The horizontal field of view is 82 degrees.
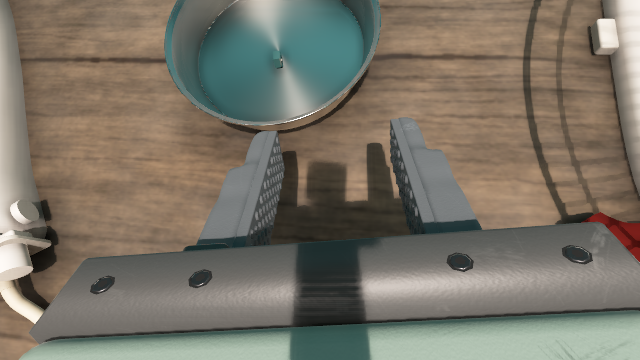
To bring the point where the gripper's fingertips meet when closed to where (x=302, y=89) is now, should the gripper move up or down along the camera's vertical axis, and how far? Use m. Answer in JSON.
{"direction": "up", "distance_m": 0.050}

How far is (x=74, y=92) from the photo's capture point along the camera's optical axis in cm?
30.6

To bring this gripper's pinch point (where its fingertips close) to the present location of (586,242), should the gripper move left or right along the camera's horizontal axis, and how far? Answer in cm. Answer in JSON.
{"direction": "right", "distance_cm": 4.3}

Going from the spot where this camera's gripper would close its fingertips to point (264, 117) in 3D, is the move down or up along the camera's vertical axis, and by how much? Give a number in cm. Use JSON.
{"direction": "up", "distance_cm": 2.9}

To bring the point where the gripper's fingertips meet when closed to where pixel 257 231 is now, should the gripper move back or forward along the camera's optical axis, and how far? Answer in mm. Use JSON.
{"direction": "back", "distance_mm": 51}

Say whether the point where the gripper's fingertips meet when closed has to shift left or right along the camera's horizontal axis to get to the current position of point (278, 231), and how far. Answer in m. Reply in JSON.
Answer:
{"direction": "left", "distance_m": 0.035}

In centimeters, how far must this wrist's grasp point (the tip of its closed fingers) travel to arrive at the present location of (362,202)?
9.6

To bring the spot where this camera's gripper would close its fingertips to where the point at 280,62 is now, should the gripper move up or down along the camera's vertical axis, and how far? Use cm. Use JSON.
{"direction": "up", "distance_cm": 6.8}

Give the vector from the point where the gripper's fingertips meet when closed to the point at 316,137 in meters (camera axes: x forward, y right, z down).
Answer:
(0.106, -0.009, -0.015)

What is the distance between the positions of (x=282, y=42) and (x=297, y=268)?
0.800 feet

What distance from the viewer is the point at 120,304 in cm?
7.1

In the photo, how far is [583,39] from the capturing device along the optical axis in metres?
0.268

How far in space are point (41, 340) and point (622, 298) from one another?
10.1 centimetres

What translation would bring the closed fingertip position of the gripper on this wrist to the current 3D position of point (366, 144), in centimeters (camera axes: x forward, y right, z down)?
(10.0, 2.6, -1.0)

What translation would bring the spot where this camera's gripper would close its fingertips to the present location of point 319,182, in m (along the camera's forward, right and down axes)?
(0.096, -0.007, 0.017)

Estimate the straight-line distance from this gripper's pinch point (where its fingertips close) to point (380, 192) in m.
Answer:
0.098

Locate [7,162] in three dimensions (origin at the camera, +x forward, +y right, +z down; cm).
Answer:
(26.9, -22.7, -1.3)

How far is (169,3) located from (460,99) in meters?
0.257

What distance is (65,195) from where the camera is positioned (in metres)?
0.279

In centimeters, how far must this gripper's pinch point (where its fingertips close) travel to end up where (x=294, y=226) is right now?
10.3
